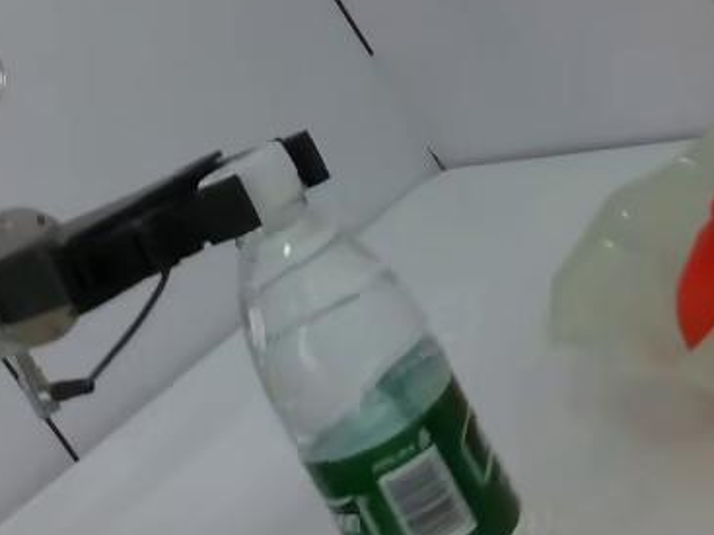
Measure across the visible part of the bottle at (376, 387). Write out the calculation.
Actual size ≈ 5.8 cm
Endpoints: (289, 432), (443, 353)
Size in pixels = √((443 - 289)² + (432 - 353)²) = 173 px
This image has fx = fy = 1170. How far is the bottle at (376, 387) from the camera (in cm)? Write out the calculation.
Depth = focal length × actual size / size in pixels = 1170 × 5.8 / 173 = 39.2 cm
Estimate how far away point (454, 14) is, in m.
0.906
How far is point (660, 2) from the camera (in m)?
0.723
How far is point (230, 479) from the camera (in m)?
0.705
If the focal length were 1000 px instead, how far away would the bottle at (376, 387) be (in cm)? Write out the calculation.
Depth = focal length × actual size / size in pixels = 1000 × 5.8 / 173 = 33.5 cm
